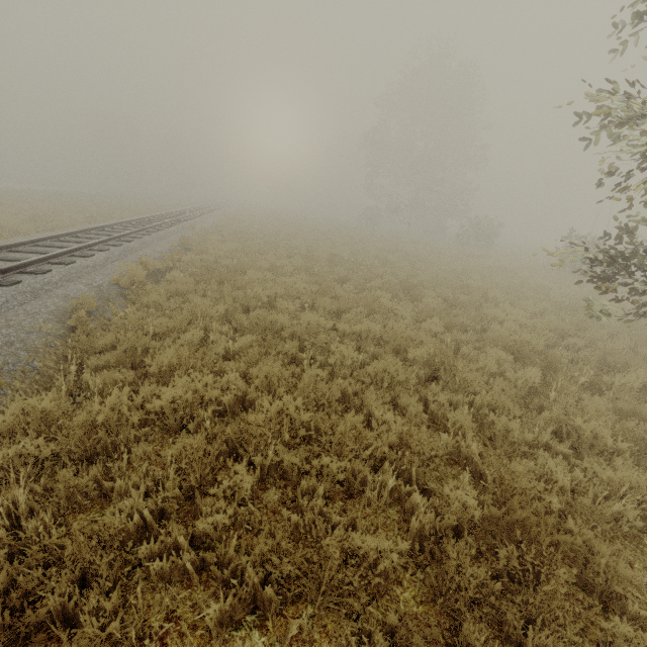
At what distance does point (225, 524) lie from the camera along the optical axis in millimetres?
3201

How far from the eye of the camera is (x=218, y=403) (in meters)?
4.71

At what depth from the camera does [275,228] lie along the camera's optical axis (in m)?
25.1

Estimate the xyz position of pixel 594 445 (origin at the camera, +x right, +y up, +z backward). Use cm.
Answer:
(372, -167, -444)

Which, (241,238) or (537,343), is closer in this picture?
(537,343)

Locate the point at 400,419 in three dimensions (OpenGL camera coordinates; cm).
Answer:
(98, -121, -410)

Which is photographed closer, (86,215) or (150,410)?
(150,410)

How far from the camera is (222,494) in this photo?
307 centimetres

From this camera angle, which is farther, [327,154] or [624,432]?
[327,154]

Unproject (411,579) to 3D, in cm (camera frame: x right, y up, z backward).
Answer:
(80, -231, -291)

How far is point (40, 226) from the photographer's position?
15.1 metres

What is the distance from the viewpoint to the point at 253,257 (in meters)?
14.5

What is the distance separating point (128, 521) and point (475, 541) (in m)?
3.39

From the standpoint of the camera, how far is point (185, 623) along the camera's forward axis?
8.03 ft

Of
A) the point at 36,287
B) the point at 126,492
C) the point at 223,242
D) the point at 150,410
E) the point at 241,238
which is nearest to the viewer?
the point at 126,492

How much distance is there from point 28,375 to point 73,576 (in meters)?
3.45

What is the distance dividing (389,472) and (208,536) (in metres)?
1.85

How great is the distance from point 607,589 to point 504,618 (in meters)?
1.08

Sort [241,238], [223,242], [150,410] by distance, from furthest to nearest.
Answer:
[241,238]
[223,242]
[150,410]

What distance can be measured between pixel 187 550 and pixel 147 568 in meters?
0.33

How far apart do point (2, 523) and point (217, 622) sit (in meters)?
2.05

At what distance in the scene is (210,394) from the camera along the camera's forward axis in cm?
430

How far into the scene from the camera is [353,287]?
36.9 feet
